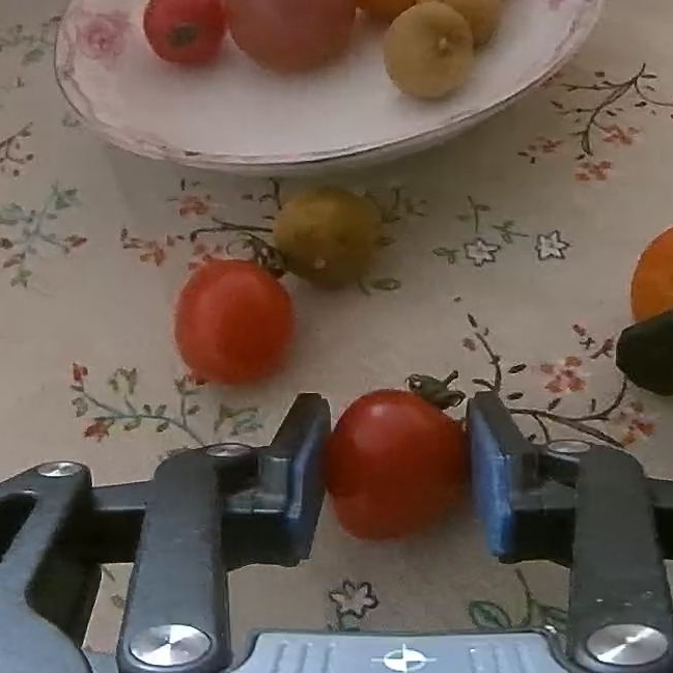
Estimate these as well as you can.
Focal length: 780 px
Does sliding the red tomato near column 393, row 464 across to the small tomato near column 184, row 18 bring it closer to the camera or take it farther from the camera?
farther

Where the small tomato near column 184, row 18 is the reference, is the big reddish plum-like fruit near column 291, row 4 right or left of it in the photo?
right

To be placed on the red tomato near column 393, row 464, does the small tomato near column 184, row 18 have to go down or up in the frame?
down

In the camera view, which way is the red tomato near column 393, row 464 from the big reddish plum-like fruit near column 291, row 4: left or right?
right

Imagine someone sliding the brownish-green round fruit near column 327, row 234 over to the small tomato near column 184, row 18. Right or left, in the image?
left

